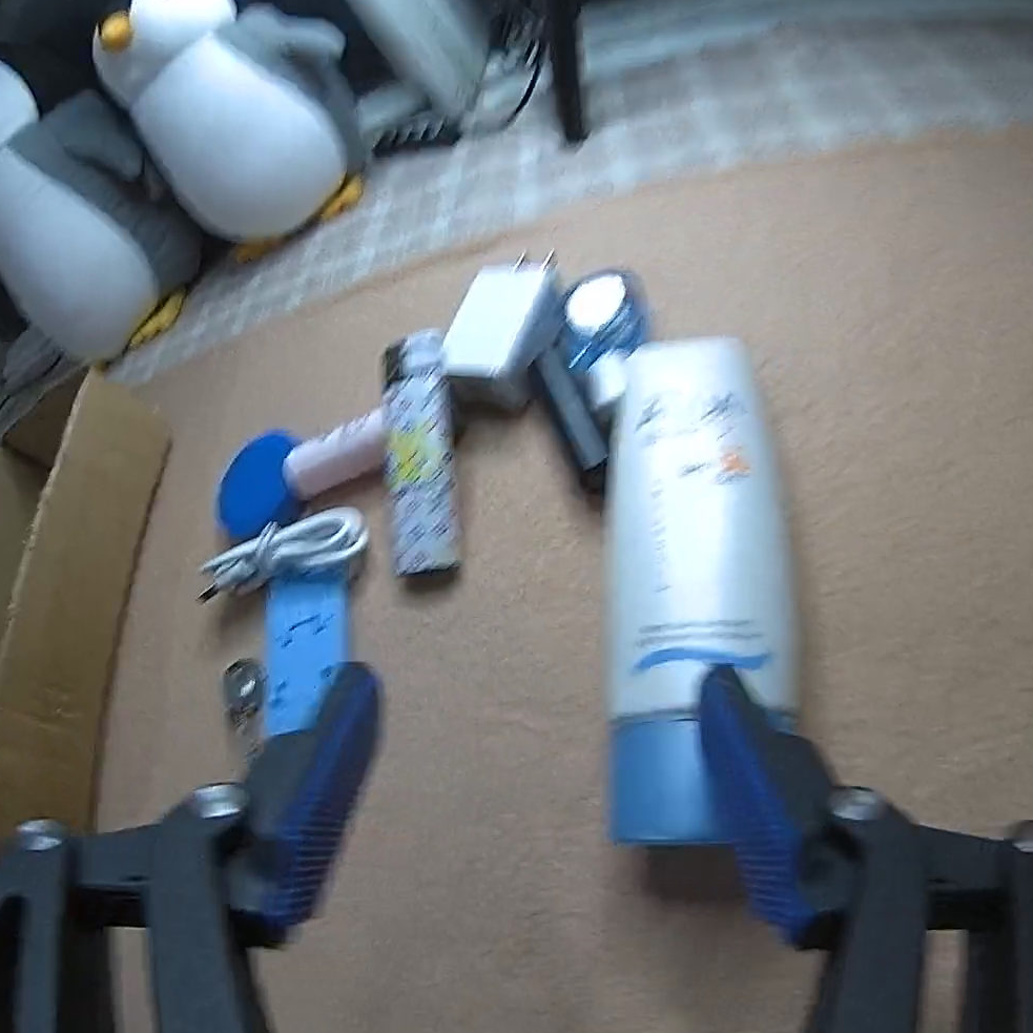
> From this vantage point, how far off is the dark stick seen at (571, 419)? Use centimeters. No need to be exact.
Maybe 20 cm.
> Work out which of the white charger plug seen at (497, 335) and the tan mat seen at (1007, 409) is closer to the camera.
Looks like the tan mat.
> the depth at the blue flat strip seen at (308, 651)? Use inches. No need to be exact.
Approximately 8 in.
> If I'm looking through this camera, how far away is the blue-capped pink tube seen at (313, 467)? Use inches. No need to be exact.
Looks like 9 in.
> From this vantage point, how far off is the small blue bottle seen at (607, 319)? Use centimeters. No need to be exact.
It's about 21 cm away.
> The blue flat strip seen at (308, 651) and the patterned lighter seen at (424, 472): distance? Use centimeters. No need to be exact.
Approximately 8 cm.
